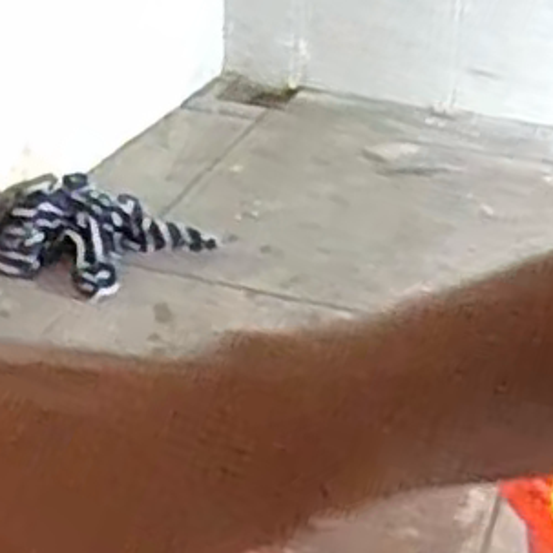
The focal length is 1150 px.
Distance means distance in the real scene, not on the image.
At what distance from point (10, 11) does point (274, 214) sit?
1.849 ft

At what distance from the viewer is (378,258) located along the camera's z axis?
136.7cm

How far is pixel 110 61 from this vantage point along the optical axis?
1.865 m

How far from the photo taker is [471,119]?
71.60 inches

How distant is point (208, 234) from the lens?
139.4 centimetres

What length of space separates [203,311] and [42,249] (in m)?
0.203

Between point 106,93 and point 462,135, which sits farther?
point 106,93

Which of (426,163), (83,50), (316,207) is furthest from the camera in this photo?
(83,50)

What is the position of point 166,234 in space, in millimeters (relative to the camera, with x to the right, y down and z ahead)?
(-132, -51, 1376)

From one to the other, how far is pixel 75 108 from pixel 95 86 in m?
0.057

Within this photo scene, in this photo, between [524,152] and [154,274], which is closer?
[154,274]

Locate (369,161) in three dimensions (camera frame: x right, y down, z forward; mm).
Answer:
(131, -163, 1623)

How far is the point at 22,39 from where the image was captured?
177.6 centimetres

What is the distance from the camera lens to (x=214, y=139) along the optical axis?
170.0 centimetres

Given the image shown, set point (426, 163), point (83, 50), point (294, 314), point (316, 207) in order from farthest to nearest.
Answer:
point (83, 50) > point (426, 163) > point (316, 207) > point (294, 314)

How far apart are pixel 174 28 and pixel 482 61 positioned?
1.630 feet

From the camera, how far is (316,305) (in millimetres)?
1318

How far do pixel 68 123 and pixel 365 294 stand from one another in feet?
2.647

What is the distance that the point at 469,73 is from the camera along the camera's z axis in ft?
5.961

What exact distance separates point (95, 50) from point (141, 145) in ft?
0.915

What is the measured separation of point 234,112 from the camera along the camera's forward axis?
1.808 meters

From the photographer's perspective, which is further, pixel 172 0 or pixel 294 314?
pixel 172 0

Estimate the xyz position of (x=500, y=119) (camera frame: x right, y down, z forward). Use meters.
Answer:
(0.351, -0.247, 1.808)
